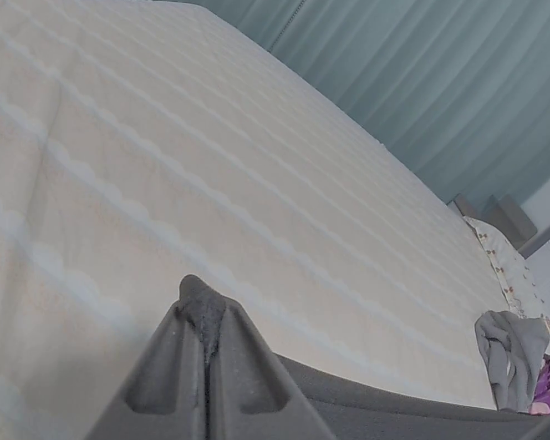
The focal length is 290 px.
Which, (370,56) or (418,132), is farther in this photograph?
(418,132)

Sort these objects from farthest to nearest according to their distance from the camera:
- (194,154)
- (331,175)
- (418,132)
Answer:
(418,132) → (331,175) → (194,154)

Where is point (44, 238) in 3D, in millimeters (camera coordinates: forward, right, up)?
(150, -145, -19)

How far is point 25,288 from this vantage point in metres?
0.128

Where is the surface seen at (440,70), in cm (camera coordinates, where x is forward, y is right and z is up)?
(119.5, 82.1, 65.1)

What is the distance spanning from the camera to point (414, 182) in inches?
42.37

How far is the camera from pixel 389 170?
2.962 ft

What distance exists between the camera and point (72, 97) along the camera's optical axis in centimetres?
22.5

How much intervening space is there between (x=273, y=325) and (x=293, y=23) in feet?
4.366

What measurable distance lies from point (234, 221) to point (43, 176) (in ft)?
0.583

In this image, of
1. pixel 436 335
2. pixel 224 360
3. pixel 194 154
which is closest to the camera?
pixel 224 360

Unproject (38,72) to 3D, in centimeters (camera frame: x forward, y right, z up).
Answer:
(20.7, -24.3, 14.5)

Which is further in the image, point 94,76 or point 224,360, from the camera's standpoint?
point 94,76

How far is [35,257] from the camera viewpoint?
14.0 centimetres

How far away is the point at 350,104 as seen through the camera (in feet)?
4.422

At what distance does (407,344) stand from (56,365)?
0.382 m

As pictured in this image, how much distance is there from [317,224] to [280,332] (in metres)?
0.177

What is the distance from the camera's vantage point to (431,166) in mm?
1506

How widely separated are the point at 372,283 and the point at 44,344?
367 millimetres

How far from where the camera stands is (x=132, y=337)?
162mm

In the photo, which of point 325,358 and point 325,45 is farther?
point 325,45

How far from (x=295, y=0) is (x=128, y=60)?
1108mm

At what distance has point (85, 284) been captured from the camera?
0.157 meters
